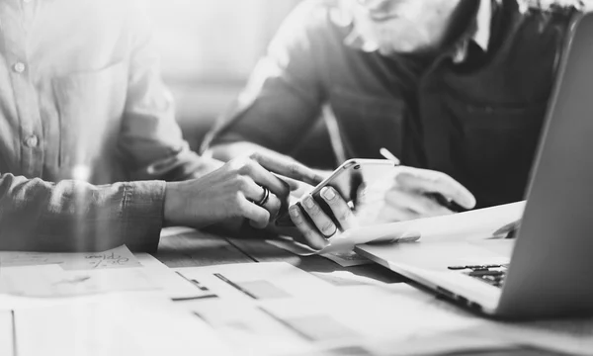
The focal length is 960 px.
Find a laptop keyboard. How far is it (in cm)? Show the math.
Position in the image: (484, 273)
Edges: (449, 267), (505, 276)
Span in the image = sqrt((505 - 449)^2 + (276 - 267)^2) = 57 px
Real span: about 5.7 cm
Distance from the camera = focal length * real span / span in the image = 960 * 5.7 / 57 = 96.0 cm
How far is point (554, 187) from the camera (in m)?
0.82
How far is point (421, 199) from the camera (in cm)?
117.6
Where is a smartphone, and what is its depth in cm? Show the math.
Position in the image: (346, 182)
Edges: (276, 222), (387, 159)
Span in the image = sqrt((387 - 276)^2 + (222 - 159)^2) = 128 px
Real span: about 14.1 cm
Distance from the camera = focal length * real span / span in the image = 960 * 14.1 / 128 = 105.8 cm
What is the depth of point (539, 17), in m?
1.54
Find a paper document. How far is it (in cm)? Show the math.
Position in the image: (420, 229)
Edges: (270, 243), (521, 216)
Span in the image = sqrt((521 - 270)^2 + (243 - 216)^2) = 252 px
Real span: about 28.3 cm
Distance from the camera = focal length * real span / span in the image = 960 * 28.3 / 252 = 107.8 cm
